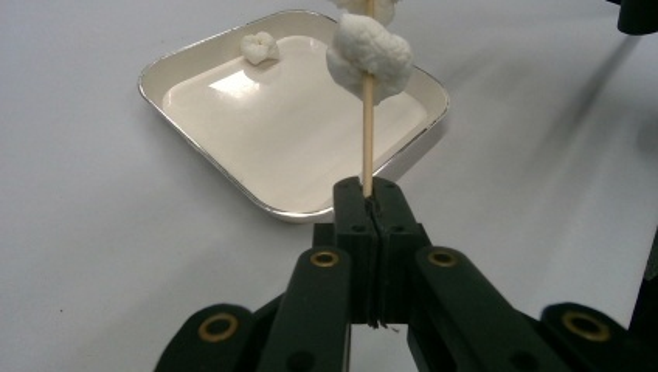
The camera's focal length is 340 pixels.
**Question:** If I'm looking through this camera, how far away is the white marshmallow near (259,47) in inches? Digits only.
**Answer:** 9.1

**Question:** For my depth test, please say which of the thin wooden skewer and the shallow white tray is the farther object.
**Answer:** shallow white tray

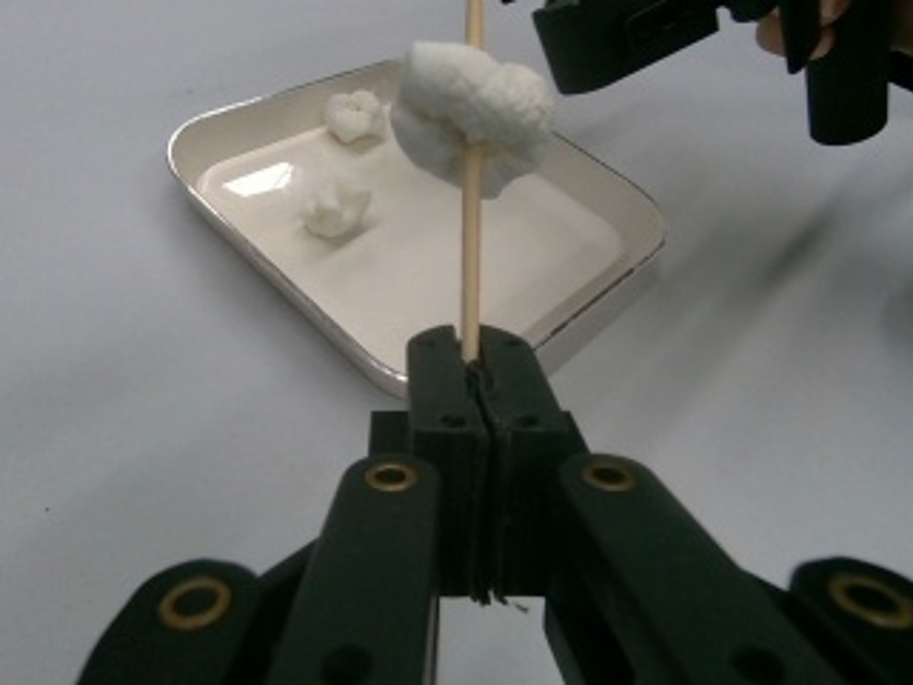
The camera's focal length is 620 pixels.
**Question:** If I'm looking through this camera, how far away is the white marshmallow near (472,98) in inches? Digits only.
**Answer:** 4.1

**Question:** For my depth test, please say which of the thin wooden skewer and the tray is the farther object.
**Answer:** tray

